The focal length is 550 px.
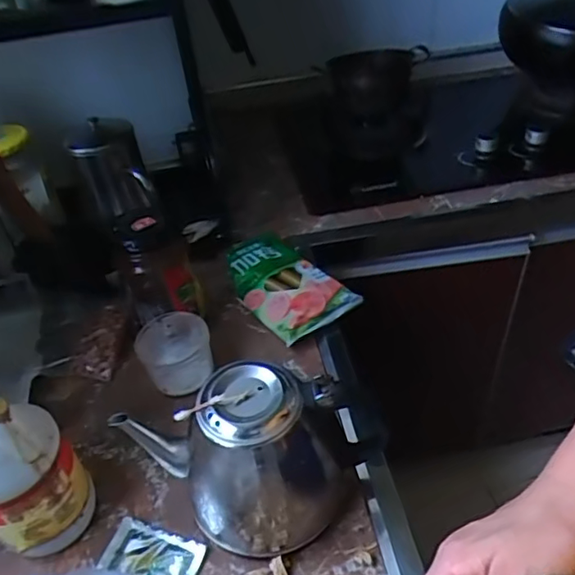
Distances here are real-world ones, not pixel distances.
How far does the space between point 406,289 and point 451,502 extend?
2.157ft

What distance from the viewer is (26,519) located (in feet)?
1.480

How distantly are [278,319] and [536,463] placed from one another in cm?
96.8

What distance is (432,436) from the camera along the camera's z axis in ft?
3.636

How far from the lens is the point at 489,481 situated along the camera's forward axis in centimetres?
130.3

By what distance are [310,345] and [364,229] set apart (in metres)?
0.248

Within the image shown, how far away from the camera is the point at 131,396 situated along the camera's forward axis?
655mm

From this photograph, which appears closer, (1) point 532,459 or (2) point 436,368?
(2) point 436,368

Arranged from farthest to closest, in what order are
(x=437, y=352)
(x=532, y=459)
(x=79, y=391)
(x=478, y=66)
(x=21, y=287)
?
(x=532, y=459) → (x=478, y=66) → (x=437, y=352) → (x=21, y=287) → (x=79, y=391)

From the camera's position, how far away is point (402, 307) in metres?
0.922

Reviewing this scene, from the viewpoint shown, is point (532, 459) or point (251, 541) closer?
point (251, 541)

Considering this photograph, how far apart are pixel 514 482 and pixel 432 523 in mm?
229

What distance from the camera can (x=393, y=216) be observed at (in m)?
0.847

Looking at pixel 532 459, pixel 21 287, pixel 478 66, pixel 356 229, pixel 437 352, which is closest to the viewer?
pixel 21 287

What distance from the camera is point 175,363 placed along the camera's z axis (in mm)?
588

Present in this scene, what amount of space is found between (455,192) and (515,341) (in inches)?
12.90

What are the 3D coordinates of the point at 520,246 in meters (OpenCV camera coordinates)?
(0.375, -0.067, 0.887)

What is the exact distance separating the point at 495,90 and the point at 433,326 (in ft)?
1.787

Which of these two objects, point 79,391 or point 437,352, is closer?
point 79,391

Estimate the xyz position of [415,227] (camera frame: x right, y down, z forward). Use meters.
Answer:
(0.196, -0.092, 0.845)

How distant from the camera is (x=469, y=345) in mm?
1002

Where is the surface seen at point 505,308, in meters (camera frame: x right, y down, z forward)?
(0.382, 0.037, 0.965)

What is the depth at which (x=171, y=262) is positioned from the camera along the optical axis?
2.019 ft
